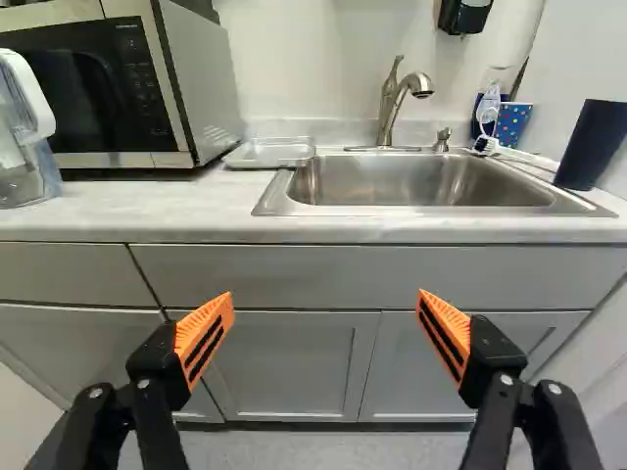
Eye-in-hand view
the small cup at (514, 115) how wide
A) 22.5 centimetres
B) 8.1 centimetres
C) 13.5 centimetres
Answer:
B)
